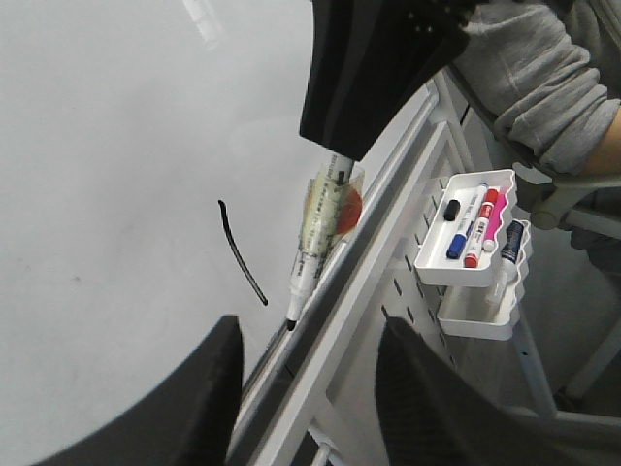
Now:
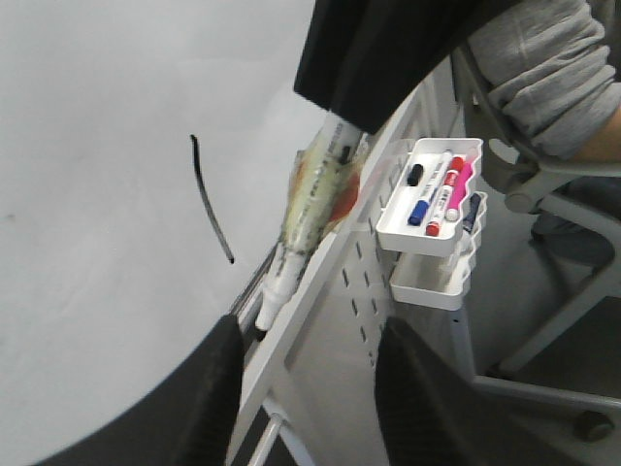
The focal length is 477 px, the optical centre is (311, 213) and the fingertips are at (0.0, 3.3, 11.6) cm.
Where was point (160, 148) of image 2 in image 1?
[194, 213]
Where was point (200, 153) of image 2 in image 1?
[228, 215]
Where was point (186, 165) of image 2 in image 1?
[217, 225]
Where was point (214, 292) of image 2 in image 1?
[252, 331]
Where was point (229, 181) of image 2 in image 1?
[257, 235]
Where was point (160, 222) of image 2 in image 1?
[198, 275]
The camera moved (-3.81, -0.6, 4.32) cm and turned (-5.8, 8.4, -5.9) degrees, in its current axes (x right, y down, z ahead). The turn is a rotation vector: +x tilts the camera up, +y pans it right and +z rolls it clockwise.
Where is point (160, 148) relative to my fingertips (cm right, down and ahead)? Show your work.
Match in image 1: (194, 213)
Lens distortion: small
With the camera's turn undone = (194, 213) rotated by (5.8, -8.4, 5.9) degrees = (119, 147)
Disparity in x = 119 − 160 = -41 px
Pixels from centre = 119 − 311 = -192 px
Depth = (focal length × move right − pixels from centre × move ahead) ÷ disparity = (477 × (-3.81) − (-192) × 4.32) ÷ (-41) = (-1817.37 − (-829.44)) ÷ (-41) = -987.93 ÷ (-41) = 24.1 cm
Right of the camera = (x − centre x) × depth ÷ focal length = (160 − 311) × 24.1 ÷ 477 = -7.6 cm
Down from the camera = (y − centre y) × depth ÷ focal length = (148 − 213) × 24.1 ÷ 477 = -3.3 cm
Offset = (right, down, depth) − fingertips = (-7.6, -3.3, 24.1) − (0.0, 3.3, 11.6) = (-7.6, -6.6, 12.5) cm
Would the fingertips close on that exact spot? no
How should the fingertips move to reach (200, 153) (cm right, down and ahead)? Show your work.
Match in image 1: (228, 215)
Lens distortion: small
With the camera's turn undone = (228, 215) rotated by (5.8, -8.4, 5.9) degrees = (156, 153)
Disparity in x = 156 − 200 = -44 px
Pixels from centre = 156 − 311 = -155 px
Depth = (focal length × move right − pixels from centre × move ahead) ÷ disparity = (477 × (-3.81) − (-155) × 4.32) ÷ (-44) = (-1817.37 − (-669.6)) ÷ (-44) = -1147.77 ÷ (-44) = 26.1 cm
Right of the camera = (x − centre x) × depth ÷ focal length = (200 − 311) × 26.1 ÷ 477 = -6.1 cm
Down from the camera = (y − centre y) × depth ÷ focal length = (153 − 213) × 26.1 ÷ 477 = -3.3 cm
Offset = (right, down, depth) − fingertips = (-6.1, -3.3, 26.1) − (0.0, 3.3, 11.6) = (-6.1, -6.6, 14.5) cm
Would the fingertips close on that exact spot? no
